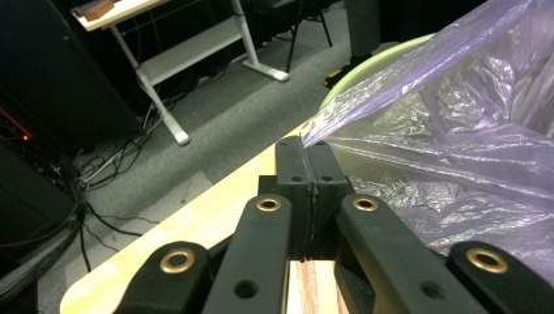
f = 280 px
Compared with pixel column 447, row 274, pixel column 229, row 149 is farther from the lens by 1.49m.
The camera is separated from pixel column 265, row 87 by 1.92m.
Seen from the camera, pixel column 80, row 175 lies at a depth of 1.66m.
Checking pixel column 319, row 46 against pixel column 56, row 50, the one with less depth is pixel column 56, row 50.
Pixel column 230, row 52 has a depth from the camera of 2.22m.
